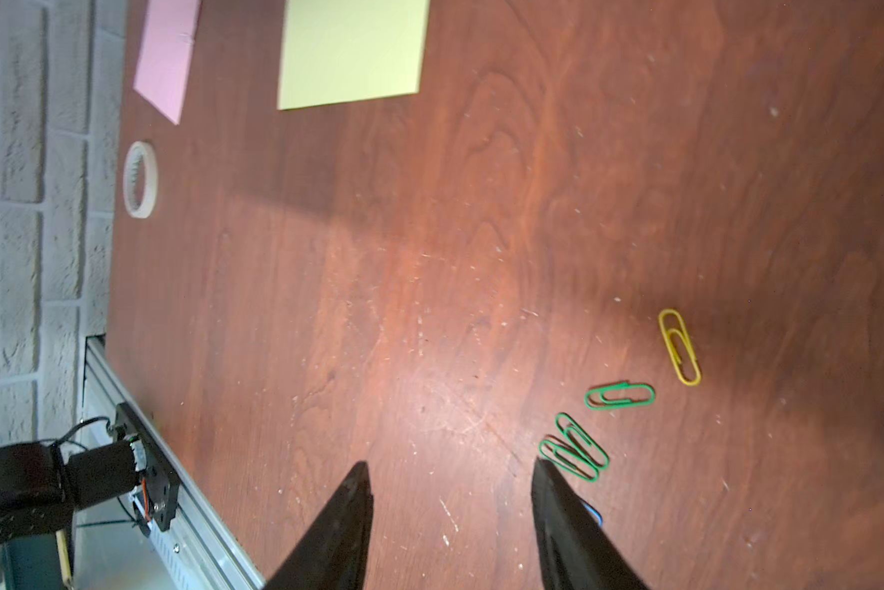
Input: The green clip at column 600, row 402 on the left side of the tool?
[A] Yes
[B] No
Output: [B]
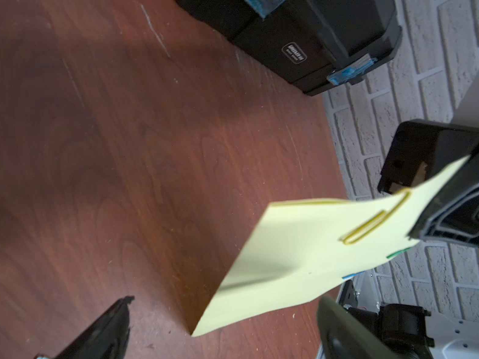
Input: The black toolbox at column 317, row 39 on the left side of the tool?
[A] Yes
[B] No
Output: [B]
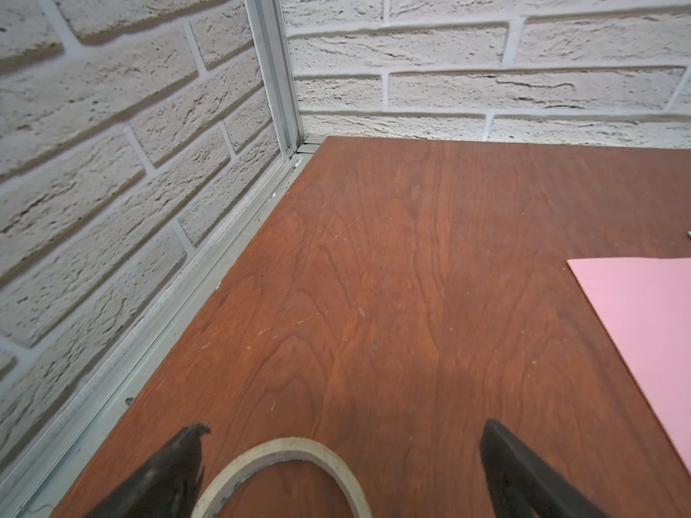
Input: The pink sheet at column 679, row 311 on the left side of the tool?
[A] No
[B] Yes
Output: [A]
